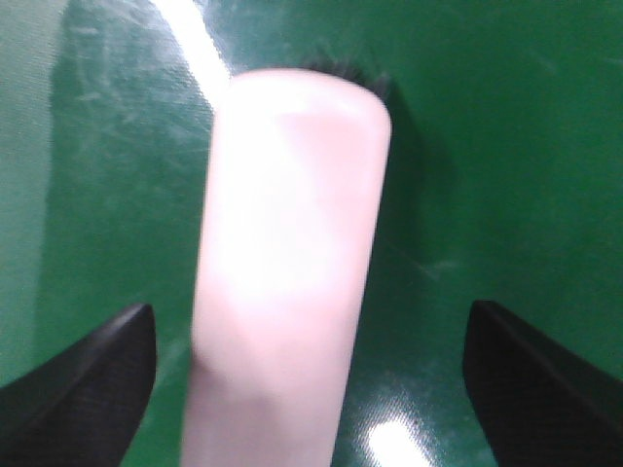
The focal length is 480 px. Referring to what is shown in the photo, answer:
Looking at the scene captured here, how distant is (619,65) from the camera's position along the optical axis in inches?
5.66

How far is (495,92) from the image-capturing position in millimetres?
148

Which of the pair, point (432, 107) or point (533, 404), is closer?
point (533, 404)

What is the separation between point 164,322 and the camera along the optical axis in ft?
0.579

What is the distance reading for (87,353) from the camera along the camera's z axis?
91mm

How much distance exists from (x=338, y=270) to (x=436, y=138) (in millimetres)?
69

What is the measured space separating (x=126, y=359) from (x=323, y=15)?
109 millimetres

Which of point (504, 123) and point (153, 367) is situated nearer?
point (153, 367)

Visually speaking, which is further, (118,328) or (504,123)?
(504,123)

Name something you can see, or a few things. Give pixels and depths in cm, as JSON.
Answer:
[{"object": "broom", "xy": [287, 273], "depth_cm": 10.5}]

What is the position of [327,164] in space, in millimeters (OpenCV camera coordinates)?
(3, -11, 99)

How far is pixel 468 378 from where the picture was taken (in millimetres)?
120

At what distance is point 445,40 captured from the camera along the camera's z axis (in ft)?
0.478

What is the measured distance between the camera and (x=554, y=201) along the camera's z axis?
0.154m

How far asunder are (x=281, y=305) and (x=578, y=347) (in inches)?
4.62

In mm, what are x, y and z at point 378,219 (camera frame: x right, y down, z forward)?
(22, 0, 160)

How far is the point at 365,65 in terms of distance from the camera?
5.85 inches
